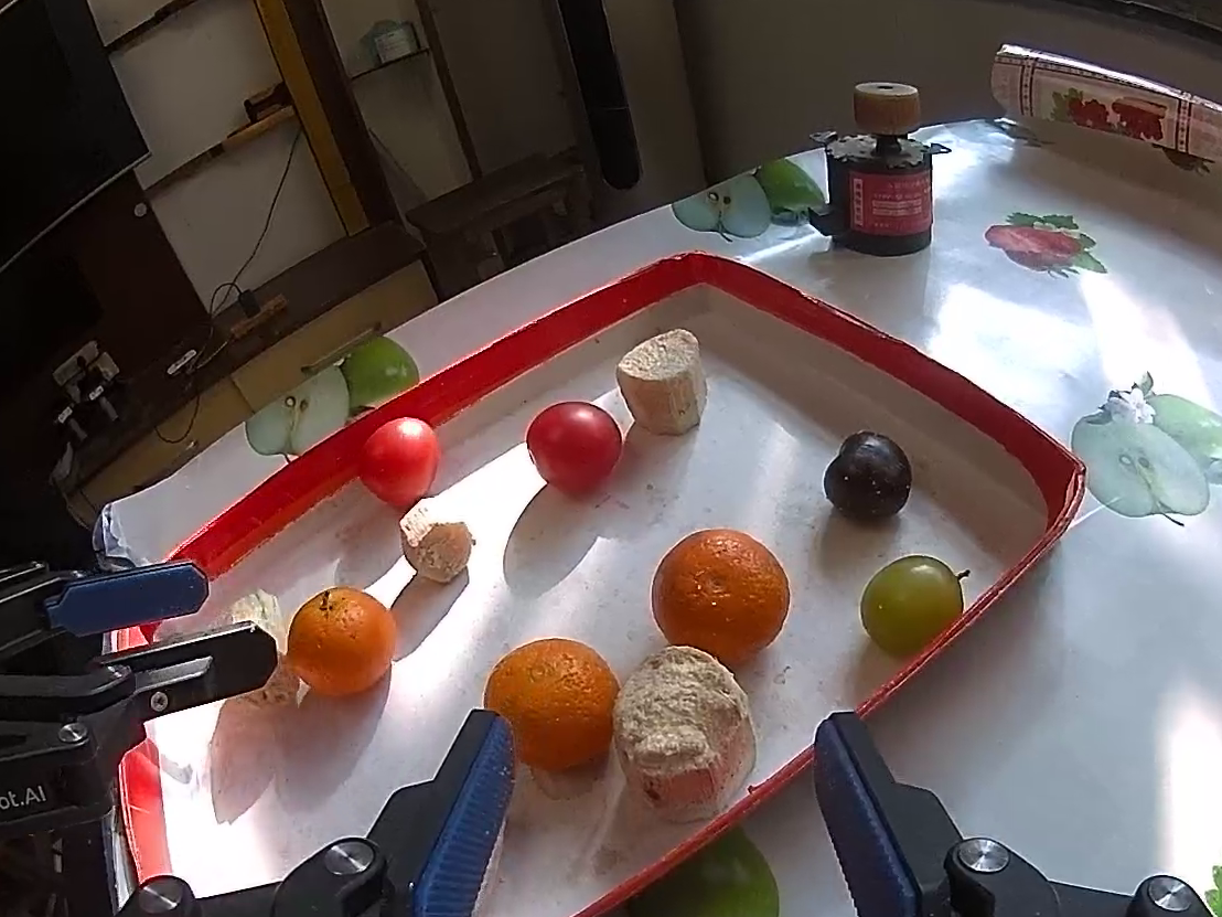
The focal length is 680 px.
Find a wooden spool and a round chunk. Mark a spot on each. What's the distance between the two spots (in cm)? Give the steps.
Wooden spool: pixel (880, 200), depth ≈ 30.3 cm
Round chunk: pixel (684, 746), depth ≈ 14.7 cm
Gap in the image plane ≈ 24.8 cm
Depth gap = 30.3 - 14.7 = 15.6 cm
Straight-line distance = sqrt(gap in the image plane^2 + depth gap^2) = sqrt(24.8^2 + 15.6^2) = 29.3 cm
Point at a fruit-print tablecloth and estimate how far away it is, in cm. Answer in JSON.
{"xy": [1194, 564], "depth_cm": 17.6}
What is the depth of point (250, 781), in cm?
18.7
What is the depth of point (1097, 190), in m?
0.36
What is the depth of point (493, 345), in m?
0.27
